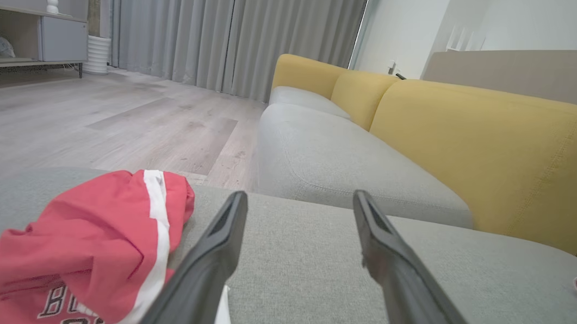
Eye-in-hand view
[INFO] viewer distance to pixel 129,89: 2.51 metres.
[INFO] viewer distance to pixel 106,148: 1.27 metres.
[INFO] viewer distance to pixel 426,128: 1.11 metres.
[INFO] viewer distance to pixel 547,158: 0.62 metres.
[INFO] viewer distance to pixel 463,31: 1.67 metres.
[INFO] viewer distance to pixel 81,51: 2.34 metres.
